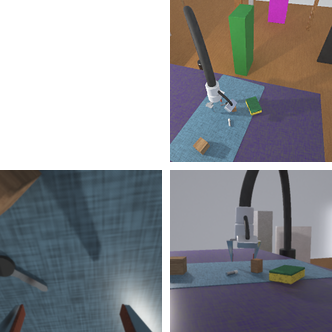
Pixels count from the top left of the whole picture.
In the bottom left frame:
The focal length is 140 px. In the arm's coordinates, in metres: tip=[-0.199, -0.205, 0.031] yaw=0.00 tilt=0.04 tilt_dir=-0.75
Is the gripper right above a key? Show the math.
Key: pixel (10, 269)
Spot straight below the gripper: (71, 289)
Offset right in the image ≈ -0.047 m
Offset up in the image ≈ 0.027 m
Image right, in the arm's axes = (cos(yaw), sin(yaw)) = (cos(0.00), sin(0.00)) = (1.000, 0.000)
Image up, in the arm's axes = (-sin(yaw), cos(yaw)) = (0.000, 1.000)
Move = offset right × image right + offset up × image up = -0.047 × (1.000, 0.000) + 0.027 × (0.000, 1.000) = (-0.047, 0.027) m
New position = tip + move = (-0.199, -0.205) + (-0.047, 0.027) = (-0.246, -0.178) m
Distance to move = √((-0.047)² + 0.027²) = 0.054 m
Lined up (within 0.02 m)? 0.054 ≥ 0.02, so no
